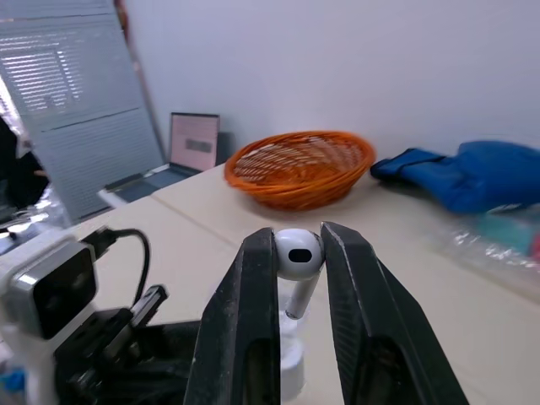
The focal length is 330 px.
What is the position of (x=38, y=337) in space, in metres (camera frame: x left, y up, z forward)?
(0.119, -0.069, 0.165)

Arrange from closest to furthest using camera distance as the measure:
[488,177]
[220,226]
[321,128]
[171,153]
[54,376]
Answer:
[54,376]
[488,177]
[220,226]
[321,128]
[171,153]

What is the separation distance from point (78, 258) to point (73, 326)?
0.038 metres

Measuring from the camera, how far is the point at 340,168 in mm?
673

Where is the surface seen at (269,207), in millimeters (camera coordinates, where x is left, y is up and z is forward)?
(5, -7, 619)

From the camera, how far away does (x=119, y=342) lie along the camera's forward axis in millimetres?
185

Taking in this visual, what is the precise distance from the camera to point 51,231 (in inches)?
7.24

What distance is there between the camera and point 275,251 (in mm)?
91

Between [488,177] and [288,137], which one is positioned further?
[288,137]

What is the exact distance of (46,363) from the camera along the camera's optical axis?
16.6 centimetres

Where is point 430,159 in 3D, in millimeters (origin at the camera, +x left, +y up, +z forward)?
(-276, 77, 568)

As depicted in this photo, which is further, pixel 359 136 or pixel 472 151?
pixel 359 136

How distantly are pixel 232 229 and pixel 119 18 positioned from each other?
4.016ft

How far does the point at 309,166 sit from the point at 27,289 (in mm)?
602

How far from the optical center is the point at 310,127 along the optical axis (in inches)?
32.12

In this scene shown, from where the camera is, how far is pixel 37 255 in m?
0.169

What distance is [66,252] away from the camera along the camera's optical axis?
176 millimetres

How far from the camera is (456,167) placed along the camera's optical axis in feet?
1.594

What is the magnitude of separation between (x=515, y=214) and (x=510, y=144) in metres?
0.101

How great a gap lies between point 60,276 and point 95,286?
2.6cm

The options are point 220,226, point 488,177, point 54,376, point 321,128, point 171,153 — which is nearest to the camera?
point 54,376

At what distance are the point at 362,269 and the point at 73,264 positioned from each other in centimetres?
16.7

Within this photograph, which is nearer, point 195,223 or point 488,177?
point 488,177
